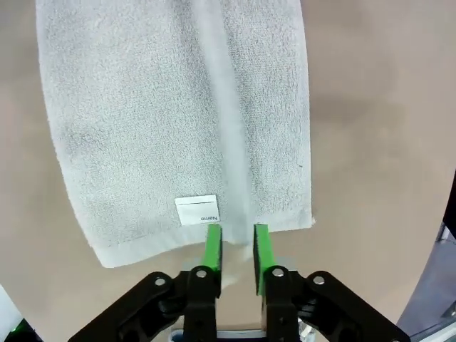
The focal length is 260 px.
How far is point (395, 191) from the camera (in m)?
0.20
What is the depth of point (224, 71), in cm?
16.3
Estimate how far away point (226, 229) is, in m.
0.21
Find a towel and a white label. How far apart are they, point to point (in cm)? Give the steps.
Towel: at (176, 99), depth: about 17.0 cm
White label: at (198, 209), depth: about 20.1 cm
Gap across the image: about 8.0 cm
Depth gap = 20.1 - 17.0 = 3.1 cm
Total distance = sqrt(gap across the image^2 + depth gap^2) = sqrt(8.0^2 + 3.1^2) = 8.6 cm
